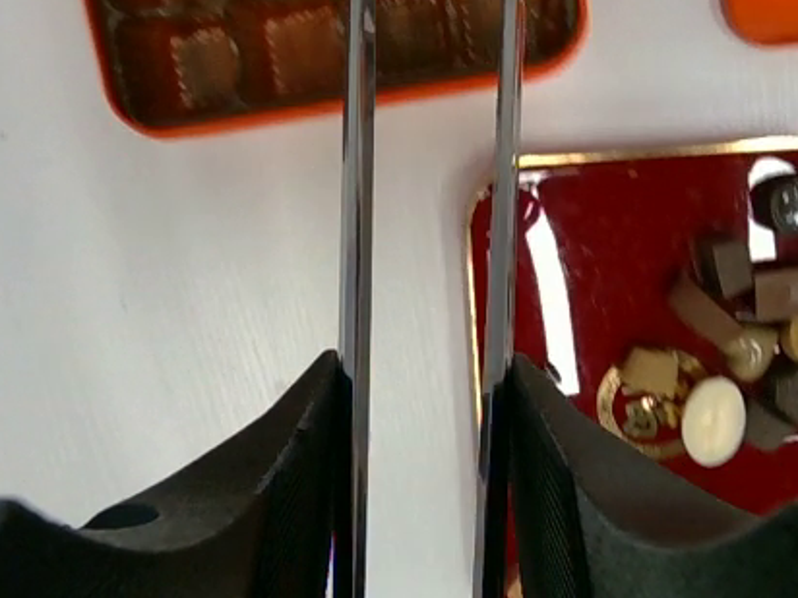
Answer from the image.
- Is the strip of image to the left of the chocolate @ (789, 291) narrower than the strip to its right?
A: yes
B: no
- B
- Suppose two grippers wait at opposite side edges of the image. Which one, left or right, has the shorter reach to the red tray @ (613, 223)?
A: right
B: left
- A
